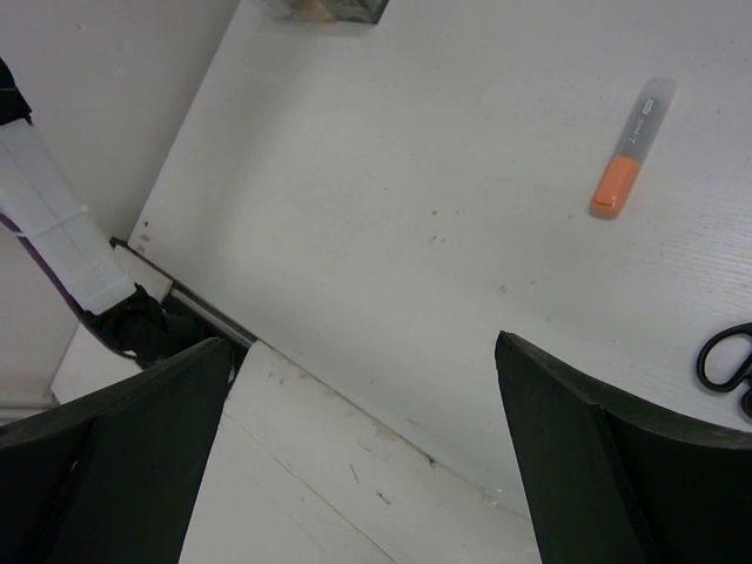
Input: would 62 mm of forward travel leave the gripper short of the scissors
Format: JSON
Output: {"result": true}
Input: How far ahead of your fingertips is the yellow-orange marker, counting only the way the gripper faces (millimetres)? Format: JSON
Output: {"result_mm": 259}
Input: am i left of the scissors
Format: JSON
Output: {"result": true}
